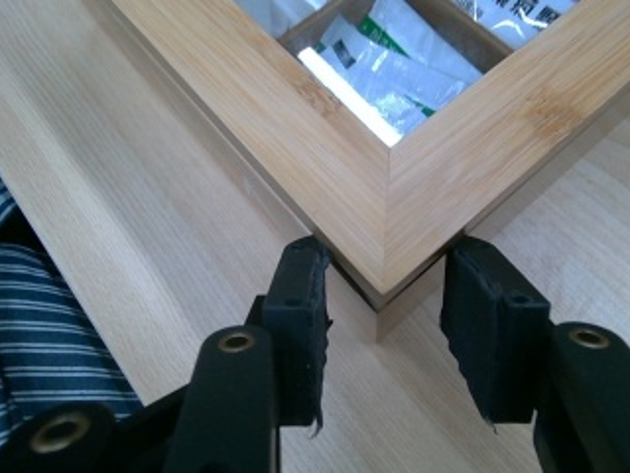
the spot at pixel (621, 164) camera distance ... 18 centimeters.
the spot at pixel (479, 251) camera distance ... 9 centimeters.
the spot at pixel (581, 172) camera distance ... 18 centimeters.
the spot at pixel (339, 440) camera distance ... 16 centimeters.
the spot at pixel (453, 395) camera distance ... 16 centimeters.
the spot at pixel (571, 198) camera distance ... 18 centimeters.
